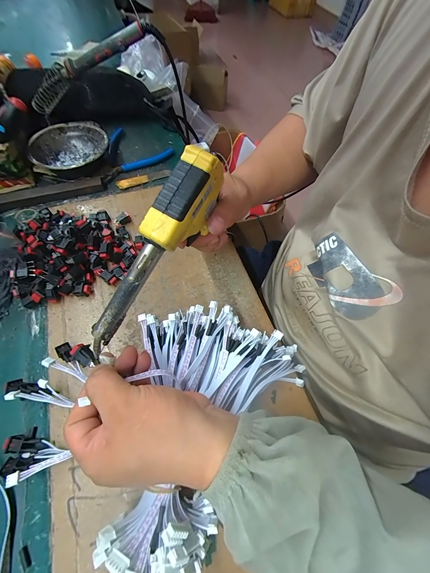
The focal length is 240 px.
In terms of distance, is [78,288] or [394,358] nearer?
[394,358]

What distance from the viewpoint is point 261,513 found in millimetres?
139

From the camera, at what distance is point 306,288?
0.926 ft

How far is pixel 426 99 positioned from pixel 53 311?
40.8 cm

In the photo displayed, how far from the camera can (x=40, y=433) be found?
0.24 meters

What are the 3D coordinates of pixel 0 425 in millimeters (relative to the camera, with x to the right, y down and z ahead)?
(-215, 140, 238)

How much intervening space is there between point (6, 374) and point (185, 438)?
0.23 metres

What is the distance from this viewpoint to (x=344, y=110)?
26.0 centimetres

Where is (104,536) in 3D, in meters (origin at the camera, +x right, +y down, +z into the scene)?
(-0.078, 0.176, 0.168)

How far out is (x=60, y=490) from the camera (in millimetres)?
215

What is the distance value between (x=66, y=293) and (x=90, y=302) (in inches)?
1.22

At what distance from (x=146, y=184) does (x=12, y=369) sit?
32.9 centimetres

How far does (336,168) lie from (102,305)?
1.032ft

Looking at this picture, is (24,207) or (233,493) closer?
(233,493)

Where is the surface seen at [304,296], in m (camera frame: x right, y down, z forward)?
(0.106, 0.011, 0.282)

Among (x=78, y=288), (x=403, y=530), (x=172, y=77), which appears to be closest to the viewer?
(x=403, y=530)

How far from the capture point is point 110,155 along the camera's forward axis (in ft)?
1.47

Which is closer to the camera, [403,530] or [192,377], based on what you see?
[403,530]

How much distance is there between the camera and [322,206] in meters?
0.27

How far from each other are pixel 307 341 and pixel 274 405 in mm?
83

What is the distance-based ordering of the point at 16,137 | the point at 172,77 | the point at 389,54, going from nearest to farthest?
the point at 389,54, the point at 16,137, the point at 172,77

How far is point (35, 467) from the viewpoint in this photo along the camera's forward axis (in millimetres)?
208

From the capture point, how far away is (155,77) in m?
0.55
